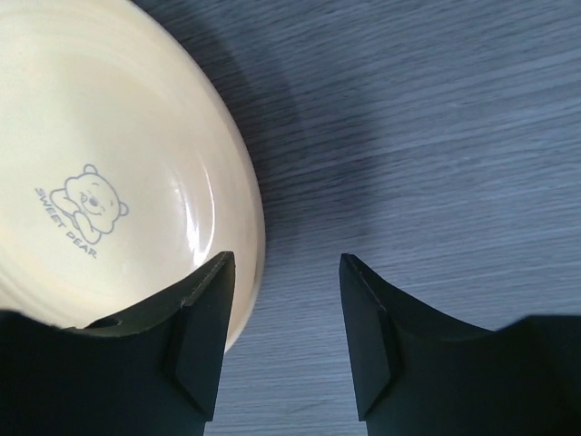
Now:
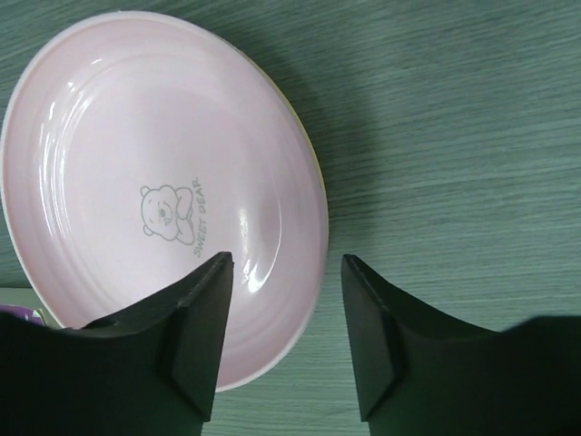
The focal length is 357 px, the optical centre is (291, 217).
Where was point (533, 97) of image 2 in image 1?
[485, 37]
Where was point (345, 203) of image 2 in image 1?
[278, 184]
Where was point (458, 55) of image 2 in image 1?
out of view
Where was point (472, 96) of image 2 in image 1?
[413, 42]
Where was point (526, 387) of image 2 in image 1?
on the gripper
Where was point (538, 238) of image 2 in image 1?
[500, 207]
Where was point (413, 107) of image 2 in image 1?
[344, 62]
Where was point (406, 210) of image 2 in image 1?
[349, 187]
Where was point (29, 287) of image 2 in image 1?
out of view
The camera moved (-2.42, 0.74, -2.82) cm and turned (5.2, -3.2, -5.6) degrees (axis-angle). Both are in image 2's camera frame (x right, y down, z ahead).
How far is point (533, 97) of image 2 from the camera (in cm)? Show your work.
In image 1: (485, 37)
Lens distortion: small
Without the rotation = (485, 37) rotated by (-5.2, 3.2, 5.6) degrees = (519, 91)
Parallax in x = 519 - 533 = -14 px
Pixels from centre = 519 - 291 = 228 px
Depth = (focal length × move right - pixels from centre × move ahead) / parallax = (357 × (-2.42) - 228 × (-2.82)) / (-14) = (-863.94 - (-642.96)) / (-14) = -220.98 / (-14) = 15.8 cm
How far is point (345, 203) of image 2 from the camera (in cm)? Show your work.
In image 1: (278, 184)
Lens distortion: small
Without the rotation = (278, 184) rotated by (-5.2, 3.2, 5.6) degrees = (300, 216)
Parallax in x = 300 - 345 = -45 px
Pixels from centre = 300 - 291 = 9 px
Depth = (focal length × move right - pixels from centre × move ahead) / parallax = (357 × (-2.42) - 9 × (-2.82)) / (-45) = (-863.94 - (-25.38)) / (-45) = -838.56 / (-45) = 18.6 cm
